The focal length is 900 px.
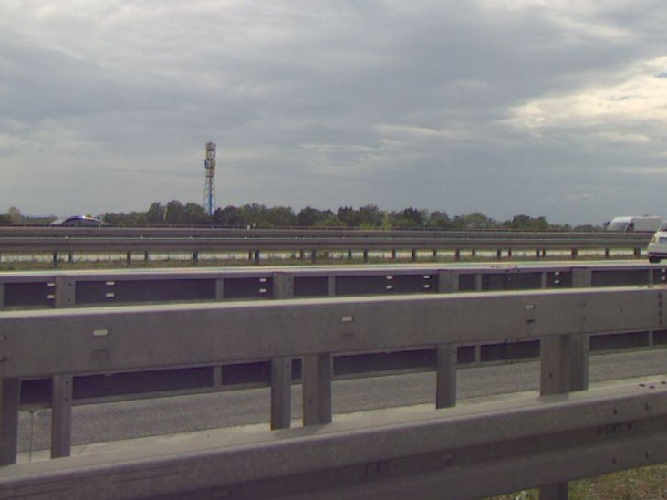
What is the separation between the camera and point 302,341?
3222mm

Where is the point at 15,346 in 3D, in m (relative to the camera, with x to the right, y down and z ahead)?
(-3.24, 0.96, 8.86)

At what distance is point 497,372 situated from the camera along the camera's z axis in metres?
8.83

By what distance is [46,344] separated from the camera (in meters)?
9.09

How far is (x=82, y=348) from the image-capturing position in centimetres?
898

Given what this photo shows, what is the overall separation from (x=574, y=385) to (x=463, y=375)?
6.59 ft

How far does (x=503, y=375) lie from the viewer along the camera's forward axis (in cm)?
876

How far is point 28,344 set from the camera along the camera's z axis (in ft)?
29.5

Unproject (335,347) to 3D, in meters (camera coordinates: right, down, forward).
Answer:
(-0.01, 0.34, 3.42)

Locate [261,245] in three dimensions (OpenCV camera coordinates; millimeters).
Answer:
(-2283, -128, 27784)

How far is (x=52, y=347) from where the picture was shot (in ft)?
29.2

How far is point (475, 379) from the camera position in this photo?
846cm

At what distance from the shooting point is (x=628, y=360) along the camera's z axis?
9834mm
